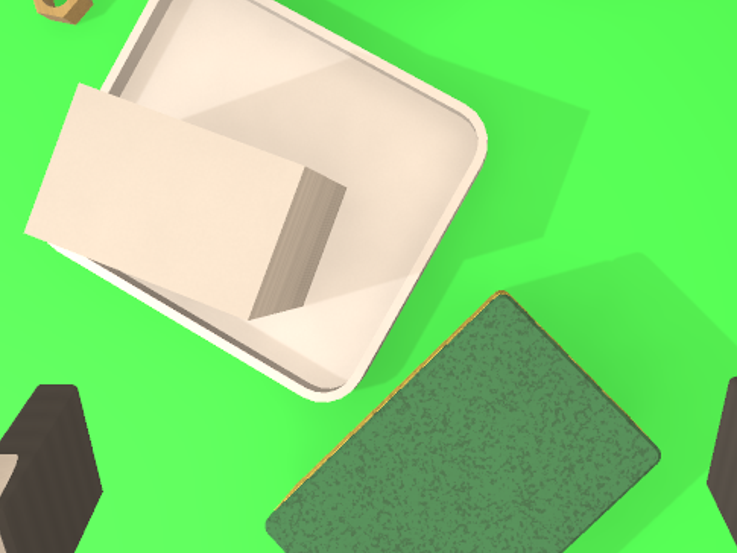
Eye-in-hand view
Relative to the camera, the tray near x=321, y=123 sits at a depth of 0.252 metres.
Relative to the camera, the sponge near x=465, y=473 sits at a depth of 0.216 metres.
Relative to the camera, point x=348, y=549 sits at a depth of 0.221 metres.
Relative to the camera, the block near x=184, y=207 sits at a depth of 0.198 metres.
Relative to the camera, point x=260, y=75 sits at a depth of 0.255 metres.
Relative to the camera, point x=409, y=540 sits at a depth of 0.219 metres.
